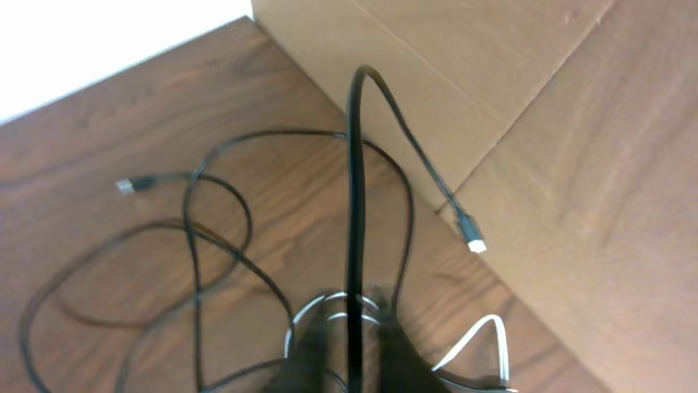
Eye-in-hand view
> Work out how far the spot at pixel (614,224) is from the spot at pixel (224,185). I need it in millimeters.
380
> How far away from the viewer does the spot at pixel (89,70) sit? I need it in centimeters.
43.6
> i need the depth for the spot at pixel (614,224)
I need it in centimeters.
24.7
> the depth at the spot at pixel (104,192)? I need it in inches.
15.9
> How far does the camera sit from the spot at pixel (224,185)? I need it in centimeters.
42.4
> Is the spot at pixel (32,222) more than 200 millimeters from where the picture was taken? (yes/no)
yes
